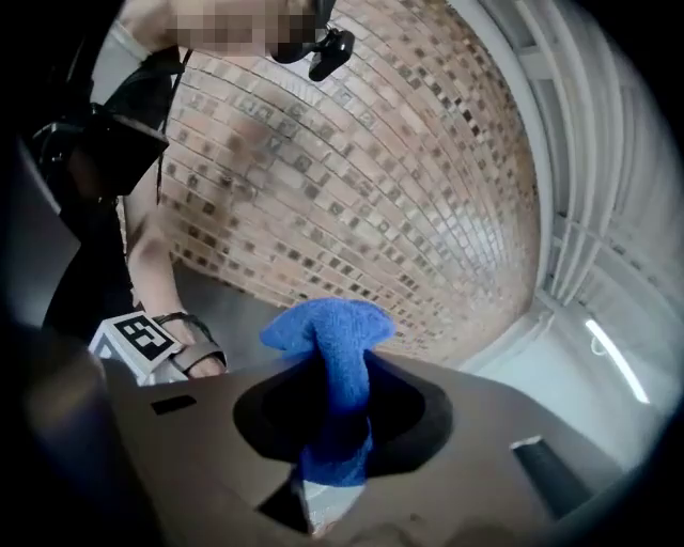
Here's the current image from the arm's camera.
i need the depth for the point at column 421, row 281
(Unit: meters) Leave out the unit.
0.930
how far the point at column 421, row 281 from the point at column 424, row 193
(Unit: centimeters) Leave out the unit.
53.6
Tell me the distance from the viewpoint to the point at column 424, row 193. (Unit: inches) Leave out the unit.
23.0
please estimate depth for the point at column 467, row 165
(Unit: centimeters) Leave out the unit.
51.7
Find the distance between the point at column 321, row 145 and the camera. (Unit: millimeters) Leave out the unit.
430
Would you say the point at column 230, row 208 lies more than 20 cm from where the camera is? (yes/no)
yes
